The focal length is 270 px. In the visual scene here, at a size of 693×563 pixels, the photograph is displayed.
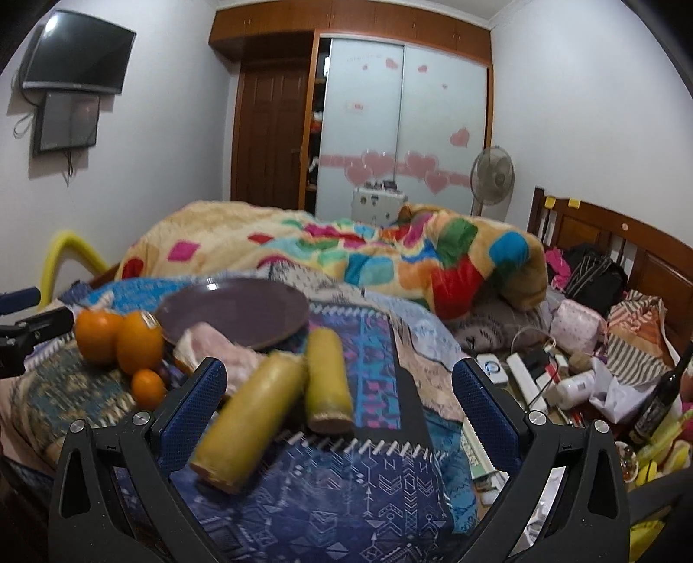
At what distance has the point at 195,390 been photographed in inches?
3.24

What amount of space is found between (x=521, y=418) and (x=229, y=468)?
139mm

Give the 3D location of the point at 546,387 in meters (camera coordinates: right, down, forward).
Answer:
(0.418, 0.201, 0.391)

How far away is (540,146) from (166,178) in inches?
102.93

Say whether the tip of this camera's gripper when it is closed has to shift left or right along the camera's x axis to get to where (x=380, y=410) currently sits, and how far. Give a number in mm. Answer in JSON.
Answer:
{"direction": "right", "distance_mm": 33}

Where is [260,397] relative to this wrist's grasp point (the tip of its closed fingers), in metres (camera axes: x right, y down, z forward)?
(-0.050, 0.033, 0.025)

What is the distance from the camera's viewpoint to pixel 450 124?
1.762 metres

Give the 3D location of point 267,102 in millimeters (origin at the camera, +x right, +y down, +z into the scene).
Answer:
(-749, -1934, 2246)

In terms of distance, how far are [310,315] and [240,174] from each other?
9.050 feet

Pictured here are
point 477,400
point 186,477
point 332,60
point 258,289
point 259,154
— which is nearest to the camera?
point 477,400

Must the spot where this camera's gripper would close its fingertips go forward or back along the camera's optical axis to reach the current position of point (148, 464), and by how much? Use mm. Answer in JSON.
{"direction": "back", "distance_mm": 86}

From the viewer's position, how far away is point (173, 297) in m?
0.316

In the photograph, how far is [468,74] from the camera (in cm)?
153.9

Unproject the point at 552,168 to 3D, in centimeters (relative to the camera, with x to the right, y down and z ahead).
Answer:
(124.5, -69.2, 106.6)

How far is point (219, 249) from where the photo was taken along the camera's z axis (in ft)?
2.127

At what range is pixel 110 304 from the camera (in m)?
0.293

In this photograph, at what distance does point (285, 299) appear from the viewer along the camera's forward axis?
349 mm

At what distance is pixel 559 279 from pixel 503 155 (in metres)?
1.023

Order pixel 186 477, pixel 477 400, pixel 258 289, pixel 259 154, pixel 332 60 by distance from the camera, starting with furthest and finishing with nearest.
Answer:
1. pixel 259 154
2. pixel 332 60
3. pixel 258 289
4. pixel 186 477
5. pixel 477 400

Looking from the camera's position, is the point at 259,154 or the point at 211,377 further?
the point at 259,154

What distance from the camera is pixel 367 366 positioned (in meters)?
0.254

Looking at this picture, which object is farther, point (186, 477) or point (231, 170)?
point (231, 170)

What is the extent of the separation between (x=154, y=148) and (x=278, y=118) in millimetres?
1398

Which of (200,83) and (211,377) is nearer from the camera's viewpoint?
(211,377)

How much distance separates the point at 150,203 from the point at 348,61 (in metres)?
1.892

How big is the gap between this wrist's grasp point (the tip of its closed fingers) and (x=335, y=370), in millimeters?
84

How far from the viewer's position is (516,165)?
144.9 cm
